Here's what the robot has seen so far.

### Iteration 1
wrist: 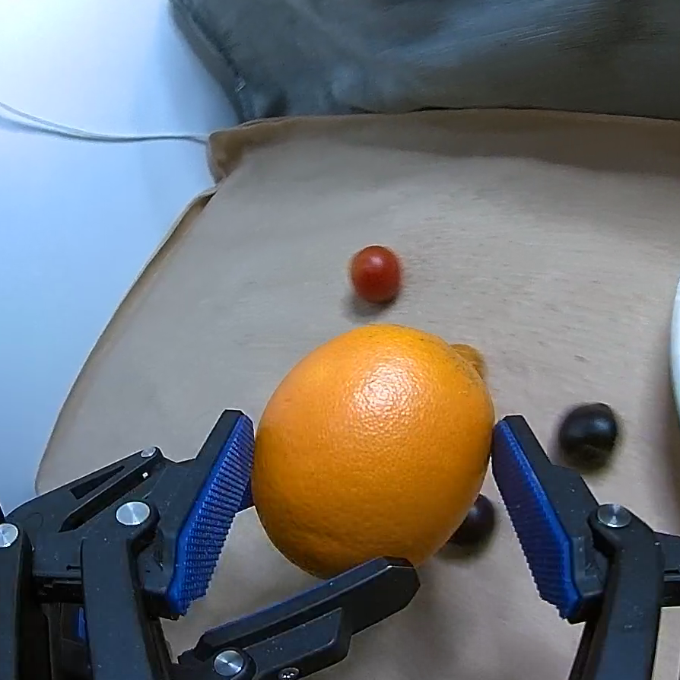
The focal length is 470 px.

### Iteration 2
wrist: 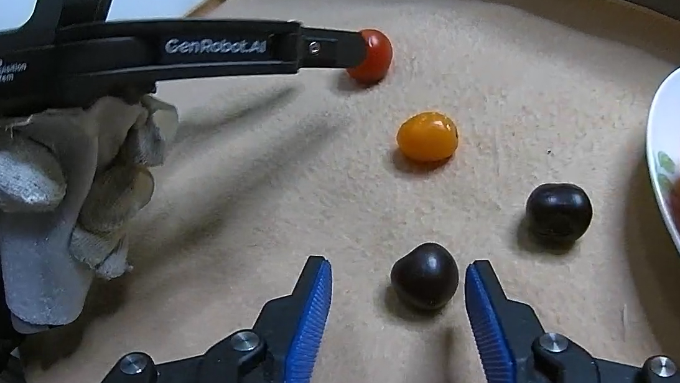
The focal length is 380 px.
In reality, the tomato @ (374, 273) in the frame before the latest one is 29 mm wide.
